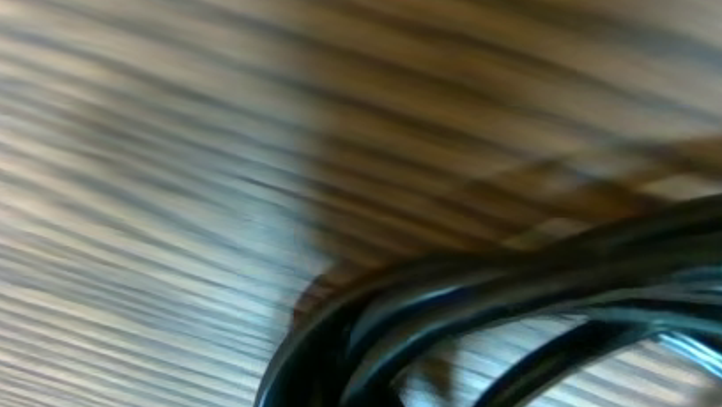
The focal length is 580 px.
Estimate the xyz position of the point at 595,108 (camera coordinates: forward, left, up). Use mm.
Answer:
(68, -28, 11)

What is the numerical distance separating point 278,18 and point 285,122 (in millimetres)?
13

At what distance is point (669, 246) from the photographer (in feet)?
0.239

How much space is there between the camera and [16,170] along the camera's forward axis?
0.285 ft

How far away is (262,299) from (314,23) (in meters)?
0.044

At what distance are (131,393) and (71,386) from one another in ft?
0.042

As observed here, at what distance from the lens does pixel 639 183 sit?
72 mm

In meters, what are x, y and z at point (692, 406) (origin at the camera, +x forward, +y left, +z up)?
(0.087, -0.050, -0.031)

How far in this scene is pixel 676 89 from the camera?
0.066 meters

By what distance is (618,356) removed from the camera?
0.085 meters

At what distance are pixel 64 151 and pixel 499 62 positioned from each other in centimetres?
6.3

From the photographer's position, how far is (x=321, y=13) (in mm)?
68

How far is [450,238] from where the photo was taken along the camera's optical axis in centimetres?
8.0

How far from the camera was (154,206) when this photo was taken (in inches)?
3.38

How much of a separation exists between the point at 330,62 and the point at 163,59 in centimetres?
2.2

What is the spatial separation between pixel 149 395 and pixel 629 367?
0.084 metres

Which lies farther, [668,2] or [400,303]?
[400,303]

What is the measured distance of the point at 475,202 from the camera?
0.252 ft

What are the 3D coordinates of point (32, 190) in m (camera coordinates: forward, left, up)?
(0.088, 0.051, 0.002)
